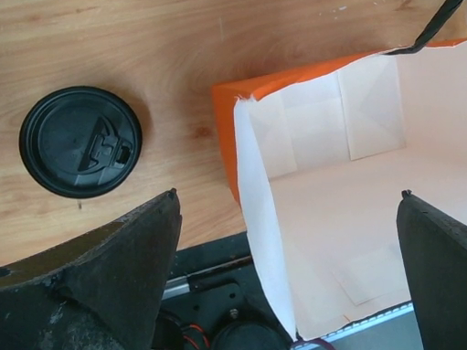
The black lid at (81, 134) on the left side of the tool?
yes
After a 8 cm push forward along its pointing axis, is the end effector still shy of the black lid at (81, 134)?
yes
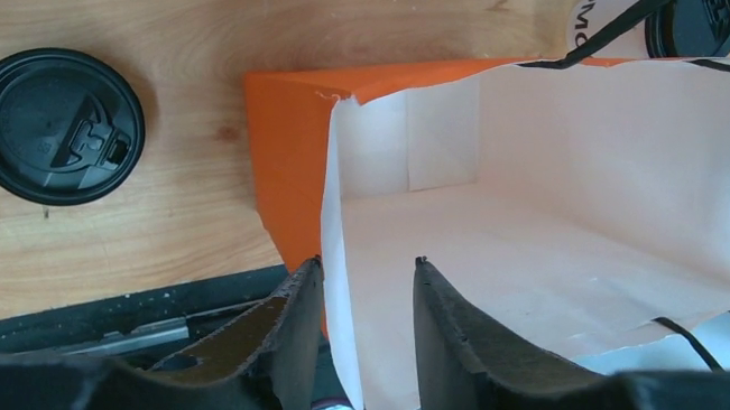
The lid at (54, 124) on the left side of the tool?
yes
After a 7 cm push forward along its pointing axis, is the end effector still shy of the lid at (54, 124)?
yes
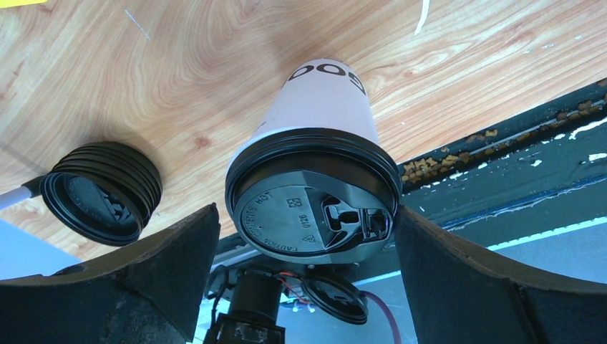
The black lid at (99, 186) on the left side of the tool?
yes
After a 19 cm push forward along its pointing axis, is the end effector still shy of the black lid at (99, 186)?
no
